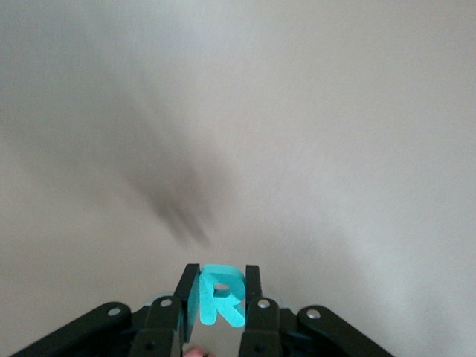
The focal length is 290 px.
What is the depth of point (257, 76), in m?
0.21
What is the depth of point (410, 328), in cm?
25.5
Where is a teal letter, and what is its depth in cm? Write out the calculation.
Location: (222, 300)
Opposite edges: (222, 265), (222, 314)
Size in pixels = 314 - 265 = 49 px
Physical size ≈ 2.8 cm
Depth = focal length · physical size / size in pixels = 290 · 2.8 / 49 = 16.6 cm
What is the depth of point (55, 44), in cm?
19.6
